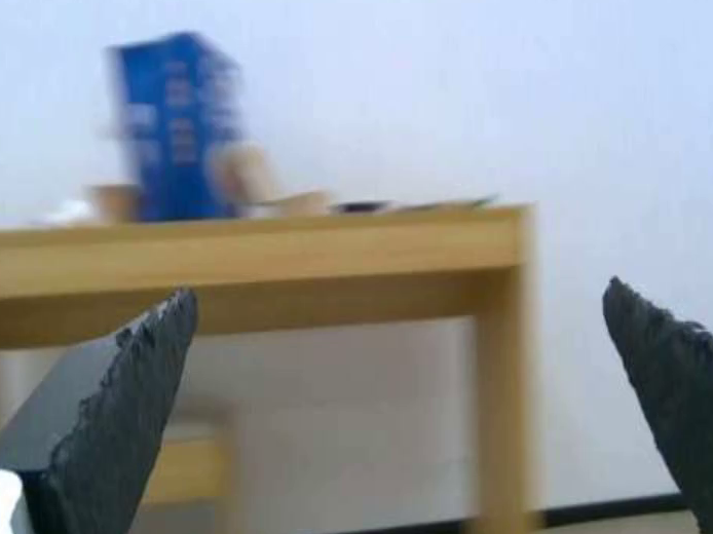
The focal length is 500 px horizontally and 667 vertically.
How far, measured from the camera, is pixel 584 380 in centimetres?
162.6

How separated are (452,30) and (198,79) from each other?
0.813m

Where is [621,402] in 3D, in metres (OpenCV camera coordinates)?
(0.878, 0.336, 1.628)

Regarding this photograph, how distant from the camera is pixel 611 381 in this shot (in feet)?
5.349

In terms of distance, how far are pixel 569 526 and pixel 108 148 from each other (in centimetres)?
169.5

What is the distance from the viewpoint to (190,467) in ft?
4.305

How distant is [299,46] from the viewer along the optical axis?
61.17 inches

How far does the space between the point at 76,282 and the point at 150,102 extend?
357 millimetres

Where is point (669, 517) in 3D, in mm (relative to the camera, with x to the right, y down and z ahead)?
(1036, 621, 1600)

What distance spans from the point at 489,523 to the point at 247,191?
99.9cm

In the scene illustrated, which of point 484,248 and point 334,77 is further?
point 334,77

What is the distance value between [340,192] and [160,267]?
604mm

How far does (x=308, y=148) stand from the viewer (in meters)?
1.559

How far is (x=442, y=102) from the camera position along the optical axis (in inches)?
62.52

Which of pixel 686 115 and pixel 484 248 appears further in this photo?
pixel 686 115

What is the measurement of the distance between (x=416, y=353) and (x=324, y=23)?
2.700ft

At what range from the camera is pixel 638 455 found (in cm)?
163.3

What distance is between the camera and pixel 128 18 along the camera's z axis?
1.514 m

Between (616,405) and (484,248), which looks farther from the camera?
(616,405)

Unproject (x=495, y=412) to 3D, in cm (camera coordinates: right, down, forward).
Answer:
(38.8, 30.5, 137.6)

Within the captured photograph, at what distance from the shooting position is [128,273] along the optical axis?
111.1cm
